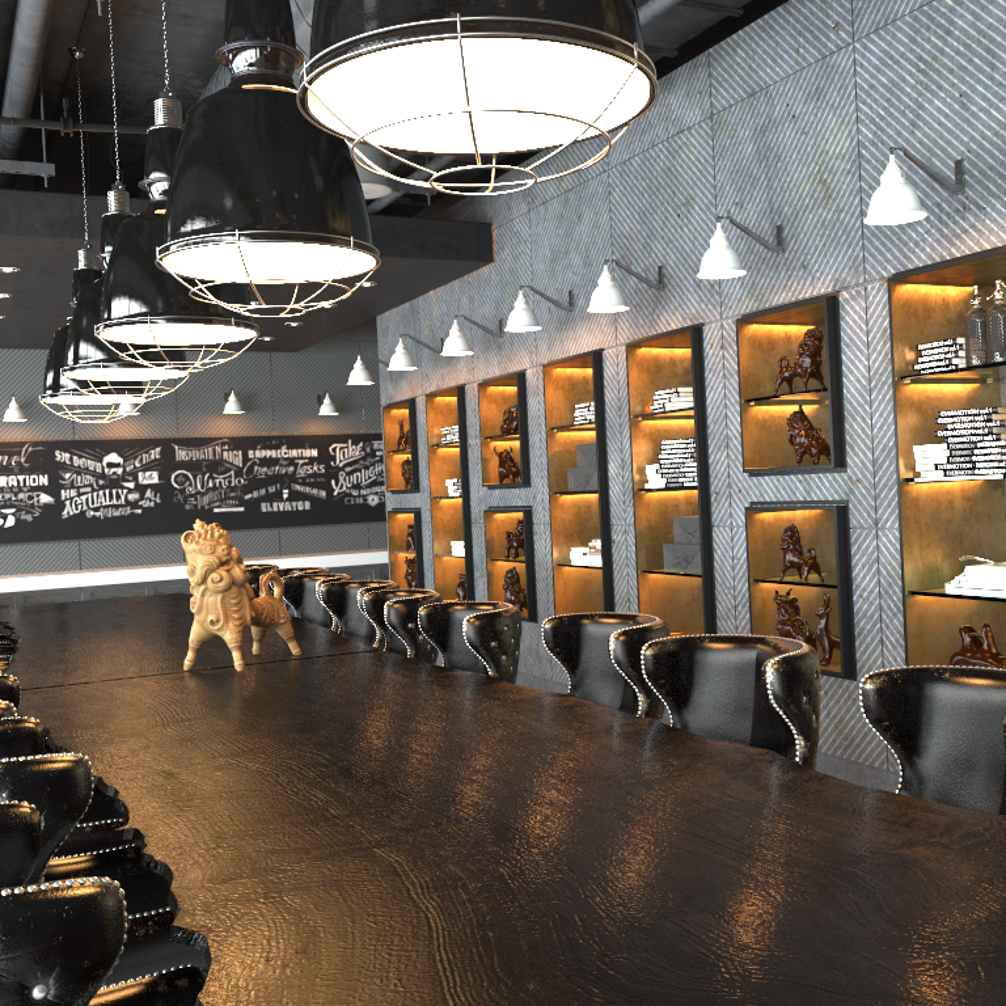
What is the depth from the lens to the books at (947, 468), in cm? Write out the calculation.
Edge pixels: (917, 469), (971, 469)
True size parallel to the image plane ≈ 23.0 cm
Size in the image = 971 - 917 = 54 px
Focal length ≈ 1160 px
Depth = focal length * true size / size in the image = 1160 * 23.0 / 54 = 494.1 cm
